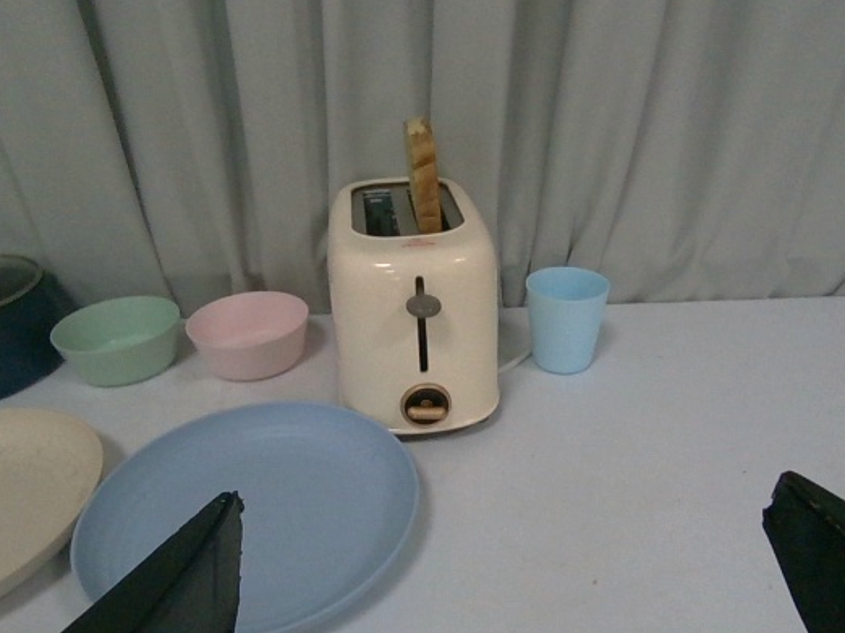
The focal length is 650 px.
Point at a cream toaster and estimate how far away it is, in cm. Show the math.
Location: (413, 295)
Opposite edges: (332, 311), (497, 300)
Size in pixels = sqrt((497 - 332)^2 + (311 - 300)^2) = 165 px
Physical size ≈ 12.6 cm
Depth = focal length * physical size / size in pixels = 650 * 12.6 / 165 = 49.6 cm
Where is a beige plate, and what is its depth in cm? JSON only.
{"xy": [2, 480], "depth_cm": 49.7}
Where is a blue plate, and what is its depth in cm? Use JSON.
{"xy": [326, 484], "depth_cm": 48.9}
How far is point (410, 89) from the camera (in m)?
0.592
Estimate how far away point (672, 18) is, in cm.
56.3
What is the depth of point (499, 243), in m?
0.683
